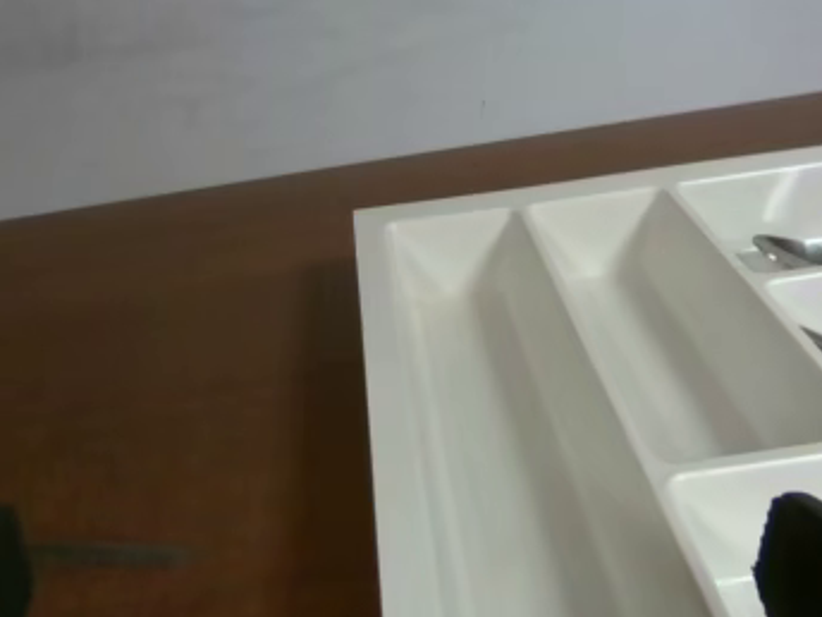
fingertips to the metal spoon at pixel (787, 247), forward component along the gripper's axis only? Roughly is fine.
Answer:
Roughly 0.33 metres ahead of the tips.
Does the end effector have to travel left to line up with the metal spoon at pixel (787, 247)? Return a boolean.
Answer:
False
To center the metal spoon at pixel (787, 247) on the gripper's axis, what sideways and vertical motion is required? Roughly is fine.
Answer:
The gripper should go 0.22 metres right and 0.11 metres down.
